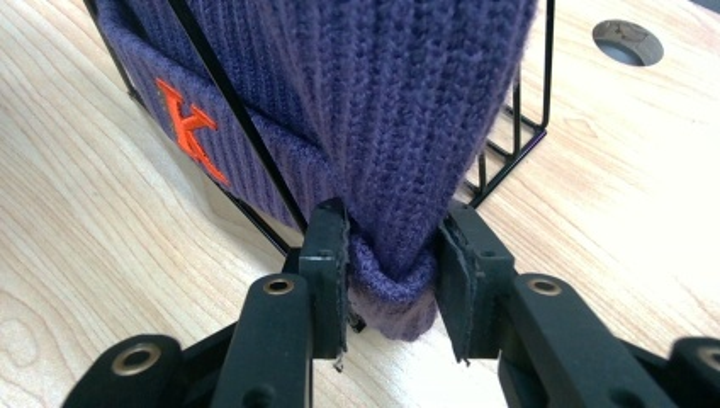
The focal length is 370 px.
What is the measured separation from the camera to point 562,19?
0.894ft

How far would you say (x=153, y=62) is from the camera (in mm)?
117

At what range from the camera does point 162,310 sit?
0.16 m

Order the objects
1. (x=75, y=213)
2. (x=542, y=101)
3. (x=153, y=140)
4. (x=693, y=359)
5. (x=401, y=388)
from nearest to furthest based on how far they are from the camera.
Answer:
(x=693, y=359) → (x=401, y=388) → (x=75, y=213) → (x=153, y=140) → (x=542, y=101)

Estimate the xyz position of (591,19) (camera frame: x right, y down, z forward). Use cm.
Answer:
(17.4, -13.8, 27.4)

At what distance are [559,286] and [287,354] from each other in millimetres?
51

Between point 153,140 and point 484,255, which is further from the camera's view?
point 153,140

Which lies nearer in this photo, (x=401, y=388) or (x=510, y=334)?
(x=510, y=334)

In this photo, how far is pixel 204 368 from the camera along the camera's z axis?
0.06m

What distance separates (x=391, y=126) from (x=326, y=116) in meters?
0.02

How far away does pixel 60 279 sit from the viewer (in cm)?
16.8

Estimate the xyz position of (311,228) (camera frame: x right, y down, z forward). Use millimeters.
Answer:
(-11, 6, 83)

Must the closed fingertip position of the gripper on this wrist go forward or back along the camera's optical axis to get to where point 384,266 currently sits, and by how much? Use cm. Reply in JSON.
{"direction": "back", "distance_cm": 2.3}

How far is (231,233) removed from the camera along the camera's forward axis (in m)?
0.18

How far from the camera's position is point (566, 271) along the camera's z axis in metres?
0.18

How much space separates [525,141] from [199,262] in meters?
0.19

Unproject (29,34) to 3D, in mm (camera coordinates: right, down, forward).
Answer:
(-215, -110, 240)

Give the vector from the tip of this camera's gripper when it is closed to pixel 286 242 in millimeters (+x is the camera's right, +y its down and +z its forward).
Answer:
(-45, 12, 69)

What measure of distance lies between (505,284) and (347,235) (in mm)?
35

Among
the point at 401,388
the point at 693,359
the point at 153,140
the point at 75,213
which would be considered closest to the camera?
the point at 693,359

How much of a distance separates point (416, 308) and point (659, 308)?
0.503ft

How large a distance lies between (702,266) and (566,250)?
69 millimetres

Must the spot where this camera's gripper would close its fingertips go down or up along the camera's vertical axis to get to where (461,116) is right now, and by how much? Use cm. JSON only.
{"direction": "up", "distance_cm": 2.4}

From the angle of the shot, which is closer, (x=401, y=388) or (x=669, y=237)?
(x=401, y=388)

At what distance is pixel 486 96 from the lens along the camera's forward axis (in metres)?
0.07

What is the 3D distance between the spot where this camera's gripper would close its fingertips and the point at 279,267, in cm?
8.2

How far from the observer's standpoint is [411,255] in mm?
86
